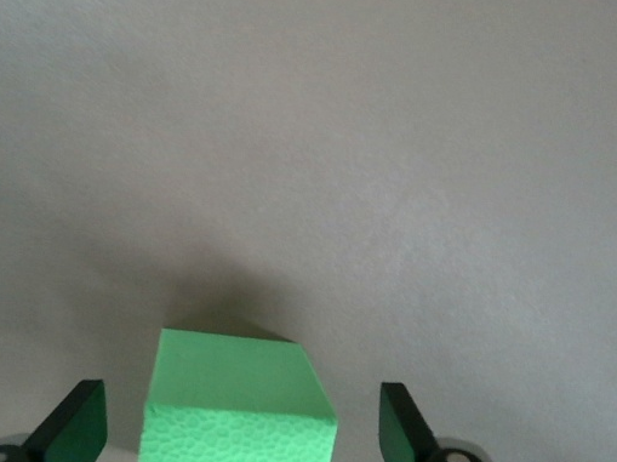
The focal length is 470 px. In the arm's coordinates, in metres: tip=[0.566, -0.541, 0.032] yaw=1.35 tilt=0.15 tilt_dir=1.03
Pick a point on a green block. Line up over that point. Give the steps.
Green block: at (236, 422)
Spot straight below the gripper: (242, 409)
Error right in the image ~ -0.003 m
Error up in the image ~ 0.010 m (measured in the arm's xy plane; from this camera angle, the point appears below the landing spot)
Image right, in the arm's axes = (cos(yaw), sin(yaw)) = (cos(1.35), sin(1.35)) = (0.219, 0.976)
Image up, in the arm's axes = (-sin(yaw), cos(yaw)) = (-0.976, 0.219)
Move = error right * image right + error up * image up = -0.003 * (0.219, 0.976) + 0.010 * (-0.976, 0.219) = (-0.010, -0.001) m
Target = tip + move = (0.566, -0.541) + (-0.010, -0.001) = (0.556, -0.542) m
Length of the move = sqrt((-0.010)**2 + (-0.001)**2) = 0.010 m
Already lined up (within 0.02 m)? 0.010 < 0.02, so yes
